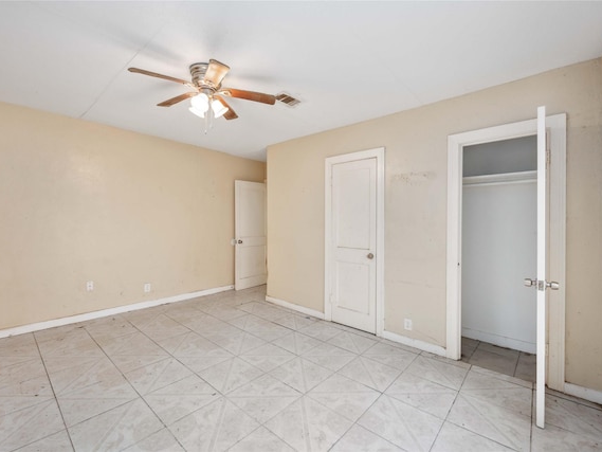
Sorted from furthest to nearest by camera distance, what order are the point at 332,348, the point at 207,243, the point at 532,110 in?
the point at 207,243
the point at 332,348
the point at 532,110

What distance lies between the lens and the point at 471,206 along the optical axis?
3.11m

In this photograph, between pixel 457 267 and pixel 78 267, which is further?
pixel 78 267

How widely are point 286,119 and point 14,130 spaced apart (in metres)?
2.98

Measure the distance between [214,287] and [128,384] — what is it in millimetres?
2683

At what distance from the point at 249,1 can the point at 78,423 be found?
2771 millimetres

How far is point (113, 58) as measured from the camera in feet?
6.71

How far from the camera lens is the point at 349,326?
11.2 feet

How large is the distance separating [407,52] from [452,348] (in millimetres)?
2588

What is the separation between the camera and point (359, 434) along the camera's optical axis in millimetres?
1708

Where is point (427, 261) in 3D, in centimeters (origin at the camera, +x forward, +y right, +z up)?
(282, 128, -36)

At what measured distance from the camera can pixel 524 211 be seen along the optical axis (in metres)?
2.81

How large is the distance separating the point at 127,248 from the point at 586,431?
4.80 m

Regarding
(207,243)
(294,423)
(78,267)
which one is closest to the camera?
(294,423)

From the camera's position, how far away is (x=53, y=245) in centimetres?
321

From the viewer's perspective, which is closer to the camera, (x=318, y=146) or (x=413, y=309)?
(x=413, y=309)

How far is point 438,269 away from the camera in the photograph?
9.01ft

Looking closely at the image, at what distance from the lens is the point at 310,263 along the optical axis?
12.6 feet

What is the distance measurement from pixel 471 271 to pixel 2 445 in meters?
4.04

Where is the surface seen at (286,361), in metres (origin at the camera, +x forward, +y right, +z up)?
(2.56, -0.14, -1.26)

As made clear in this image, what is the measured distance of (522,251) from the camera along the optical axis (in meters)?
2.83

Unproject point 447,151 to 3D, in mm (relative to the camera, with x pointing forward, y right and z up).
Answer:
(2690, 1400, 712)

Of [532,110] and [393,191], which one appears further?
[393,191]
